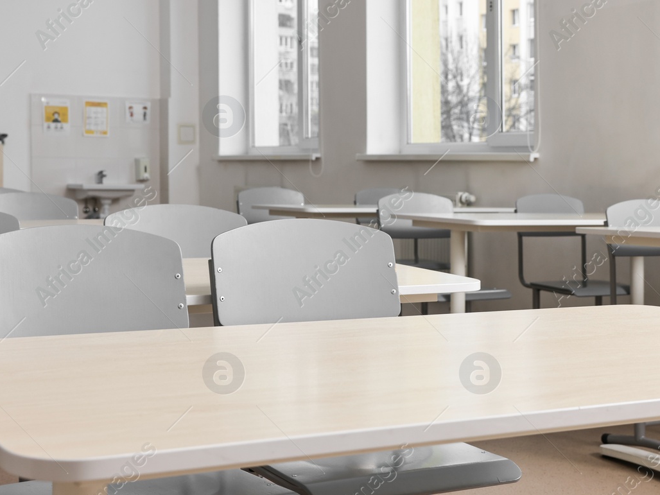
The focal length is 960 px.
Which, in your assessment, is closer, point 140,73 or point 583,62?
point 583,62

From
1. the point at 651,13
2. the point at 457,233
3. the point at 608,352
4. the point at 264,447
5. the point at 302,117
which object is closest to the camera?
the point at 264,447

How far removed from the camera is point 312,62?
7.45 m

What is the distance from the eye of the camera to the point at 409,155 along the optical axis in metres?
6.22

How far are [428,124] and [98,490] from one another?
226 inches

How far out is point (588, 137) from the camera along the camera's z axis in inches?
195

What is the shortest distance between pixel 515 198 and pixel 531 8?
3.62 feet

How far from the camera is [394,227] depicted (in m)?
4.82

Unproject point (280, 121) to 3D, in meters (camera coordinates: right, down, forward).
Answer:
(-0.41, -1.04, 7.99)

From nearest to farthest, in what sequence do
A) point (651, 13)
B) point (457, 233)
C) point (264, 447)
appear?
point (264, 447), point (457, 233), point (651, 13)

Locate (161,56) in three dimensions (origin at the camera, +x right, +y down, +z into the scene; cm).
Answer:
(-148, -167, 849)

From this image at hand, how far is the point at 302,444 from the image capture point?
31.7 inches

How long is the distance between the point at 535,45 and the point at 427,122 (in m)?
1.27

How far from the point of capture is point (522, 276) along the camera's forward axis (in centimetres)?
457

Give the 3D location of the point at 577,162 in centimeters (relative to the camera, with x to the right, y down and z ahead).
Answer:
(130, -45, 503)

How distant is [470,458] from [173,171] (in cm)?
705

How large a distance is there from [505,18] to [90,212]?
404 cm

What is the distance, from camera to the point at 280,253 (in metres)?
1.84

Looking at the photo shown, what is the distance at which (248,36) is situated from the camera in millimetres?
8195

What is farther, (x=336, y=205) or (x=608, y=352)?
(x=336, y=205)

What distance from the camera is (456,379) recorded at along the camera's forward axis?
106 cm

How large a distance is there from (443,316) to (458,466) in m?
0.25

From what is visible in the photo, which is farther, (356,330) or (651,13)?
(651,13)
